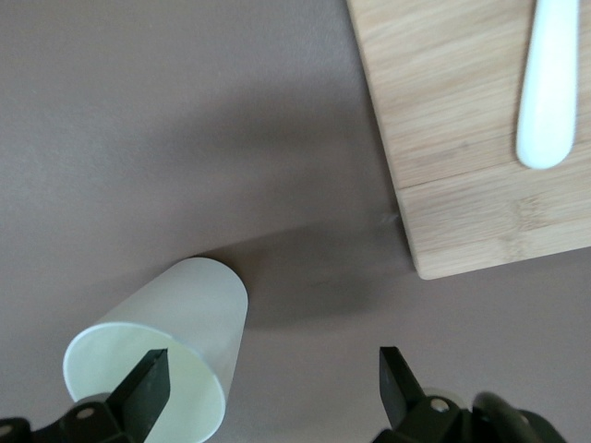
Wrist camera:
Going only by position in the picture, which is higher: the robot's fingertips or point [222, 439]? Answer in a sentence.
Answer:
The robot's fingertips are higher in the picture.
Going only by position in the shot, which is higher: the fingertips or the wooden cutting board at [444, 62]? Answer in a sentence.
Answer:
In the shot, the wooden cutting board at [444, 62] appears higher than the fingertips.
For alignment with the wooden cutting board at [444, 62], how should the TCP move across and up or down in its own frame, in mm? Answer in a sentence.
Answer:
The sideways and vertical offset from the gripper's axis to the wooden cutting board at [444, 62] is 75 millimeters right and 130 millimeters up.
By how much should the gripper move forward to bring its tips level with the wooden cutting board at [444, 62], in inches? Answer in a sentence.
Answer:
The axial distance from the jaws to the wooden cutting board at [444, 62] is 0.2 inches.
